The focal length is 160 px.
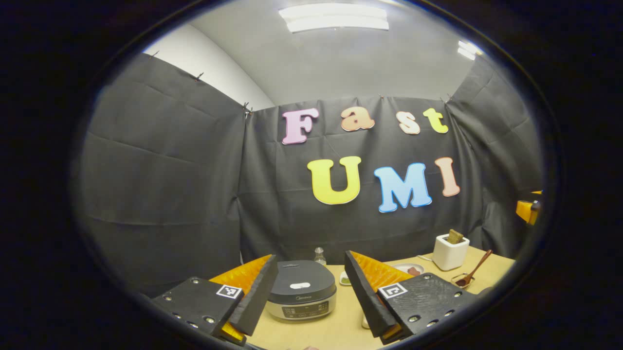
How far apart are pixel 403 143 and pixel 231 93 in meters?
2.04

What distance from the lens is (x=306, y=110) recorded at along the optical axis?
45.41 inches

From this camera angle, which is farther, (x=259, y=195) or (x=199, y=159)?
(x=259, y=195)

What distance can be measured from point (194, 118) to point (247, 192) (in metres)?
0.72

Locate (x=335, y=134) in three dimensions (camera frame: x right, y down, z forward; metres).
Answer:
(0.160, -0.342, 1.061)

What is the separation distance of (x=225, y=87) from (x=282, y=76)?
1.08 metres

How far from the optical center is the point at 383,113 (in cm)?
103.4

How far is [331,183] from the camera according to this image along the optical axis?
971 millimetres

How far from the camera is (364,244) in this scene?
0.84 metres

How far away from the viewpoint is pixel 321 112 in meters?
1.15

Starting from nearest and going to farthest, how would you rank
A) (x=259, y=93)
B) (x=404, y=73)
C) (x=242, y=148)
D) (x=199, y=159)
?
(x=199, y=159) → (x=242, y=148) → (x=404, y=73) → (x=259, y=93)

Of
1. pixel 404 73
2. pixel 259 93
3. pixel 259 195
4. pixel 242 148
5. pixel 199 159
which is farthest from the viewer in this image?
pixel 259 93

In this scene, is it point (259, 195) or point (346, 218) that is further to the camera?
point (259, 195)

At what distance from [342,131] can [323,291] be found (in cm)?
105.3

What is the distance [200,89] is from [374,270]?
4.413 feet

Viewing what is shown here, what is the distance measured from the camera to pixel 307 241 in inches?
35.75

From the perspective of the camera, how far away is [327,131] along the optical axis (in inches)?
42.64

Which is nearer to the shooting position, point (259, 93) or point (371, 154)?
point (371, 154)

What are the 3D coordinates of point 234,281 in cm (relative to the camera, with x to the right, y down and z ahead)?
(-5.4, 8.3, 7.4)

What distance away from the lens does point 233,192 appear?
3.382ft

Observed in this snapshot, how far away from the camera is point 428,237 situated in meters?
0.72

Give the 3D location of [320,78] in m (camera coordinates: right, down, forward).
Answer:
(0.139, -1.870, 2.085)

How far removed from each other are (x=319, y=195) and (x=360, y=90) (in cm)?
246.1
